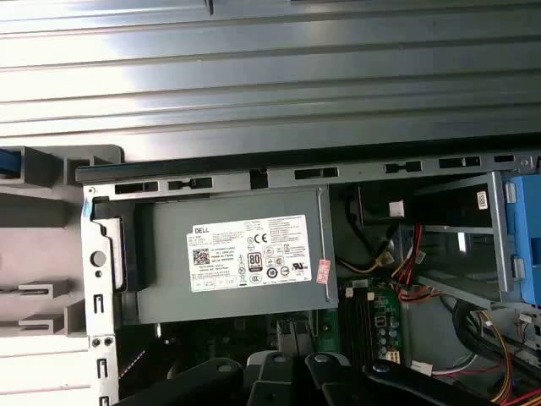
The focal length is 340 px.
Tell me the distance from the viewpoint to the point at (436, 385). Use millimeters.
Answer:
Somewhere near 93 mm.
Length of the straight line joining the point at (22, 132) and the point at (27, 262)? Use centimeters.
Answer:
Straight line: 14.8 cm.
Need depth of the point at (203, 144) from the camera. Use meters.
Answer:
Depth: 0.378 m.
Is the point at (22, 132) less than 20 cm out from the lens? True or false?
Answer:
false
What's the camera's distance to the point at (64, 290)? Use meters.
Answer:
It's about 0.358 m away.
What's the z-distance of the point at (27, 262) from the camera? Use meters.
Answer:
I'd say 0.363 m.
